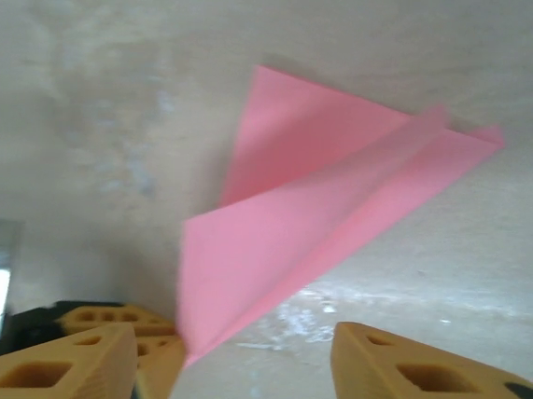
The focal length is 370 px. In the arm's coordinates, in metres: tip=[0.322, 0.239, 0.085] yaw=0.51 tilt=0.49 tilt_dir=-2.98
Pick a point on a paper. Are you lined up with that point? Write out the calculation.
Paper: at (330, 166)
Spot straight below the gripper: (313, 239)
Error right in the image ≈ 0.005 m
Error up in the image ≈ 0.032 m
Image right, in the arm's axes = (cos(yaw), sin(yaw)) = (cos(0.51), sin(0.51)) = (0.873, 0.488)
Image up, in the arm's axes = (-sin(yaw), cos(yaw)) = (-0.488, 0.873)
Move = error right × image right + error up × image up = 0.005 × (0.873, 0.488) + 0.032 × (-0.488, 0.873) = (-0.011, 0.030) m
Goal = tip + move = (0.322, 0.239) + (-0.011, 0.030) = (0.311, 0.269) m
Length of the move = √((-0.011)² + 0.030²) = 0.032 m
Lined up (within 0.02 m)? 0.032 ≥ 0.02, so no
